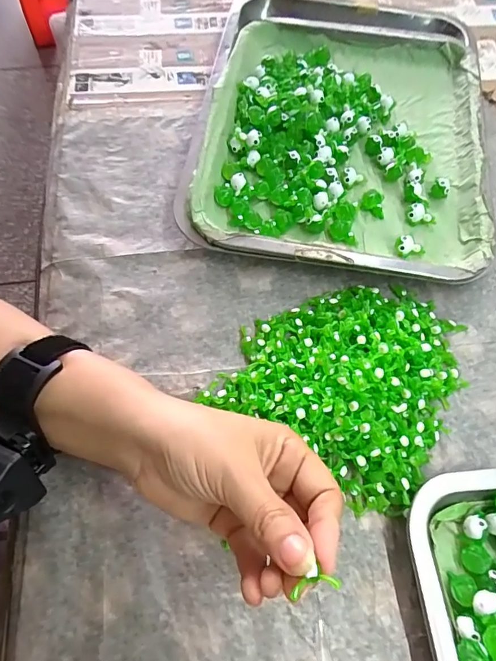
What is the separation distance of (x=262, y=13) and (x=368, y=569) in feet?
1.728

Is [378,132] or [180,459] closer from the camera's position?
[180,459]

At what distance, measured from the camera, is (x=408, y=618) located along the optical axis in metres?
0.244

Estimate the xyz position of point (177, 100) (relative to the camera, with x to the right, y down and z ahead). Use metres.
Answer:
(-0.071, -0.233, 0.427)

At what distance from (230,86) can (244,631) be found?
0.433 m

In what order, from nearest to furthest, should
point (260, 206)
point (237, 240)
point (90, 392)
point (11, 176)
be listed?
point (90, 392), point (237, 240), point (260, 206), point (11, 176)

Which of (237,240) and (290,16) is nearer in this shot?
(237,240)

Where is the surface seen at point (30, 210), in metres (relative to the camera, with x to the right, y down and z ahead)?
(-0.642, -0.356, 1.263)

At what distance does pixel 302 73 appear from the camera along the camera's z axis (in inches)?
16.64

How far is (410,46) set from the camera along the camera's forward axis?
0.440 meters

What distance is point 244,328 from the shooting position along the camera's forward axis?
0.322 metres

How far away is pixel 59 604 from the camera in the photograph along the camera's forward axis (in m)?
0.245

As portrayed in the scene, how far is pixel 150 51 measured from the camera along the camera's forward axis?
46.1 centimetres

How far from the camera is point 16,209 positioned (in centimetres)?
126.7

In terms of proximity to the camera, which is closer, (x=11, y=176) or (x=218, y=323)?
(x=218, y=323)

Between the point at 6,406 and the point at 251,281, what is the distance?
190mm

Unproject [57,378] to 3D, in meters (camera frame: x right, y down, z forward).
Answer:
(-0.107, 0.027, 0.242)

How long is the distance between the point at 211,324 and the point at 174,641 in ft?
0.656

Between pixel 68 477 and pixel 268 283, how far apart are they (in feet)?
0.654

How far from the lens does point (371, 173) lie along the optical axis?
1.253 ft

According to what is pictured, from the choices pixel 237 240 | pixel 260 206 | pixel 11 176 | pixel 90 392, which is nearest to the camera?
pixel 90 392

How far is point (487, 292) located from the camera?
339mm

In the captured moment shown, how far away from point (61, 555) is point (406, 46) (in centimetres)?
55.0
